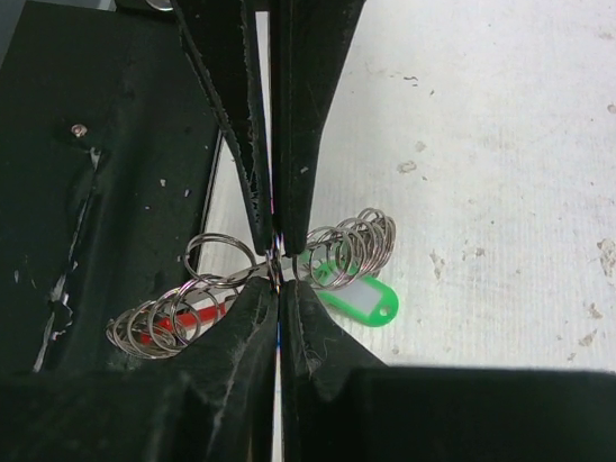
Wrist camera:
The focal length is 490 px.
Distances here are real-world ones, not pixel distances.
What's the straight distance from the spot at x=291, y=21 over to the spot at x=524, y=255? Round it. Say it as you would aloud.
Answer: Twenty-two centimetres
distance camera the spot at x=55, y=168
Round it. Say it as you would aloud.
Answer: Twenty-six centimetres
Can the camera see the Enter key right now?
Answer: No
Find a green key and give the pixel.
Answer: x=356, y=299
